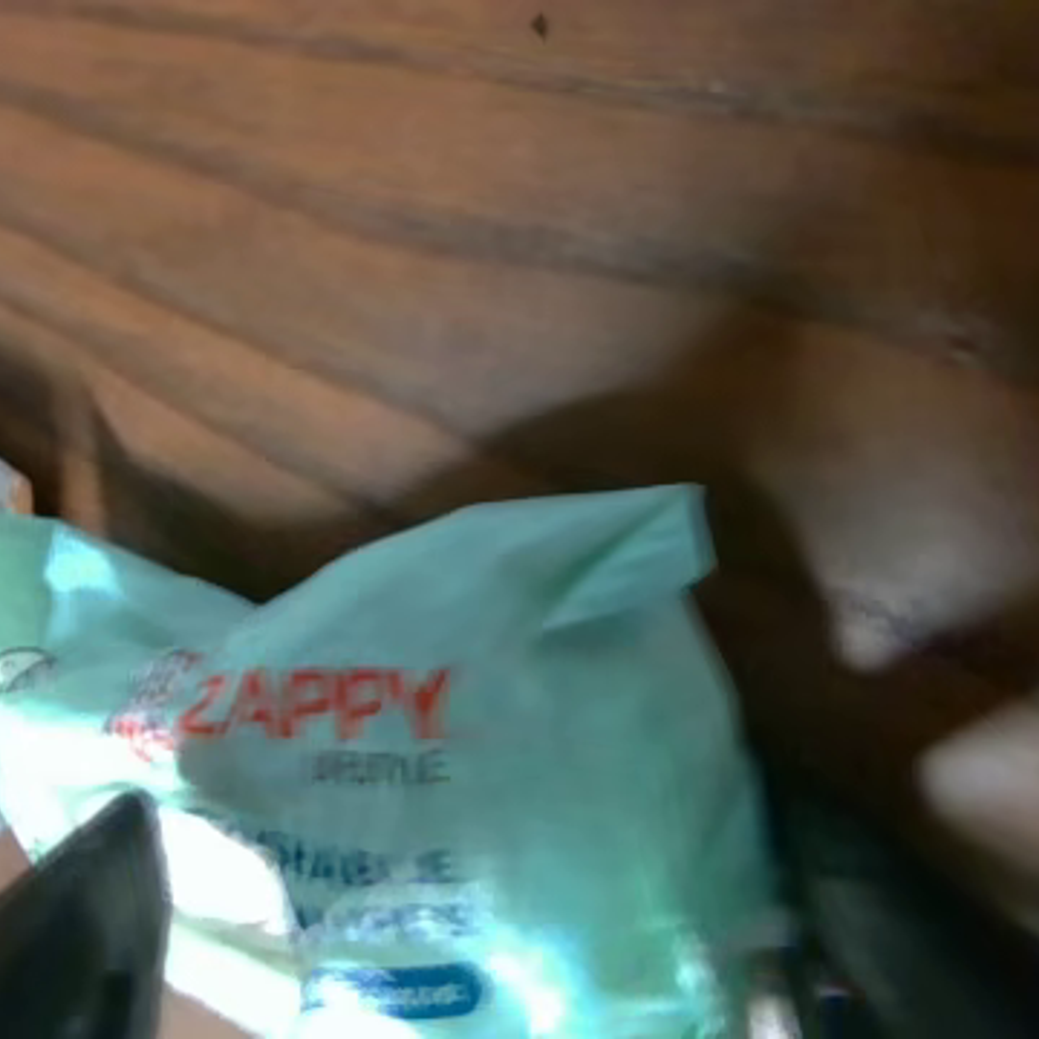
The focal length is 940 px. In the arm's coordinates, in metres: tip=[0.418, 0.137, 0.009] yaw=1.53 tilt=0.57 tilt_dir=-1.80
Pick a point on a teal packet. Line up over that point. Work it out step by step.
Teal packet: at (428, 746)
Where the gripper would land: (440, 859)
Error right in the picture: about 0.003 m
Error up in the picture: about 0.018 m
Picture right, in the arm's axes = (cos(yaw), sin(yaw)) = (cos(1.53), sin(1.53)) = (0.041, 0.999)
Picture up, in the arm's axes = (-sin(yaw), cos(yaw)) = (-0.999, 0.041)
Move = error right * picture right + error up * picture up = 0.003 * (0.041, 0.999) + 0.018 * (-0.999, 0.041) = (-0.018, 0.004) m
Goal = tip + move = (0.418, 0.137) + (-0.018, 0.004) = (0.400, 0.141) m
Length of the move = sqrt((-0.018)^2 + 0.004^2) = 0.018 m
Lined up to begin with (within 0.02 m)? 0.018 < 0.02, so yes
